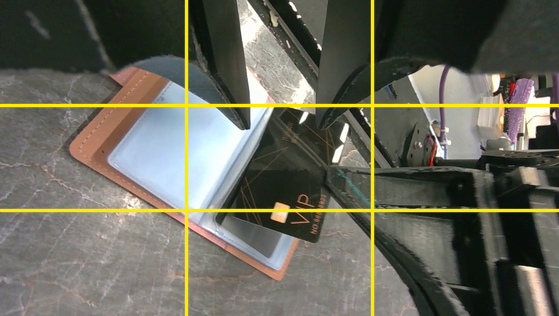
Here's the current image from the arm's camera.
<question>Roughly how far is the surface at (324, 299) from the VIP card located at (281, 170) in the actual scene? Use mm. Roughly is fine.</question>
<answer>About 144 millimetres.</answer>
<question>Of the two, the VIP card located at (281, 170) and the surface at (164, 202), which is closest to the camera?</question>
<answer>The surface at (164, 202) is closer.</answer>
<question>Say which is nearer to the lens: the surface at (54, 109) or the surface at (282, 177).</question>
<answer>Closer: the surface at (54, 109)</answer>
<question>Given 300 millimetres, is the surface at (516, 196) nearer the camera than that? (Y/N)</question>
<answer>Y</answer>
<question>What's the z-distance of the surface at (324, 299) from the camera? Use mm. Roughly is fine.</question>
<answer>252 millimetres or so.</answer>
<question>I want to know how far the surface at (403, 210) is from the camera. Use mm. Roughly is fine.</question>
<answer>Looks like 160 millimetres.</answer>
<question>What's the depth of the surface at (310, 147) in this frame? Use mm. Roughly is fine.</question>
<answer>Close to 182 millimetres.</answer>
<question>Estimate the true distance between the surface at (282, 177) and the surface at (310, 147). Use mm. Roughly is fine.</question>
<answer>The distance is about 27 millimetres.</answer>
